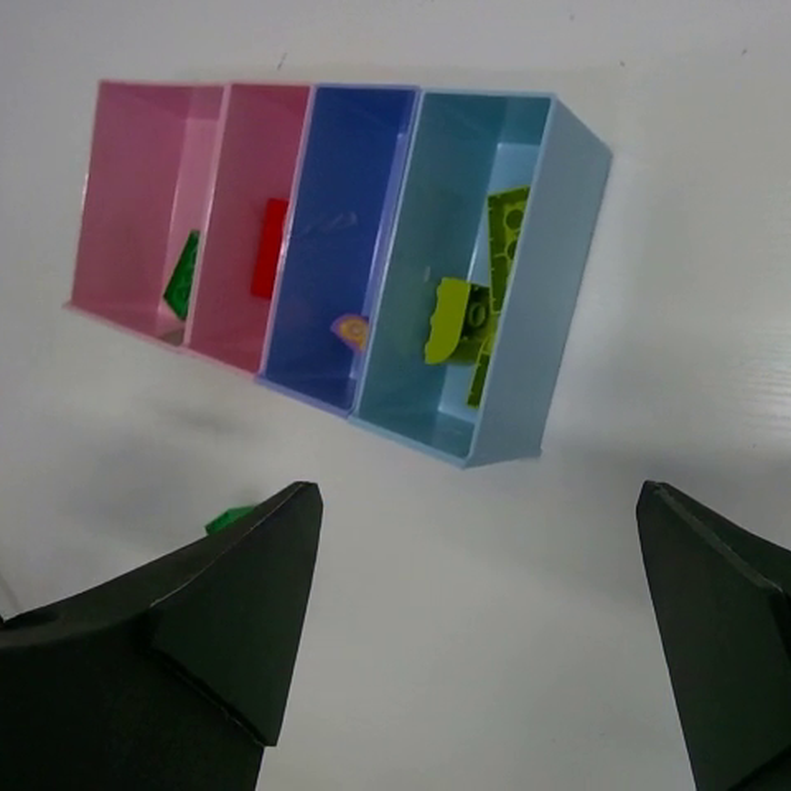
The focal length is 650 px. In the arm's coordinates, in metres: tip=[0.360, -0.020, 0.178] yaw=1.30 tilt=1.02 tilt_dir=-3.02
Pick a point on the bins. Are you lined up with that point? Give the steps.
Bins: at (552, 297)
Where the gripper would land, going straight down: (690, 465)
Gap right in the image: about -0.057 m
Gap up in the image: about 0.082 m
Image right, in the arm's axes = (cos(yaw), sin(yaw)) = (cos(1.30), sin(1.30)) = (0.267, 0.964)
Image up, in the arm's axes = (-sin(yaw), cos(yaw)) = (-0.964, 0.267)
Move = gap right * image right + gap up * image up = -0.057 * (0.267, 0.964) + 0.082 * (-0.964, 0.267) = (-0.094, -0.033) m
Goal = tip + move = (0.360, -0.020) + (-0.094, -0.033) = (0.266, -0.053) m
Distance to move = sqrt((-0.094)^2 + (-0.033)^2) = 0.100 m
Lined up (within 0.02 m)? 0.100 >= 0.02, so no
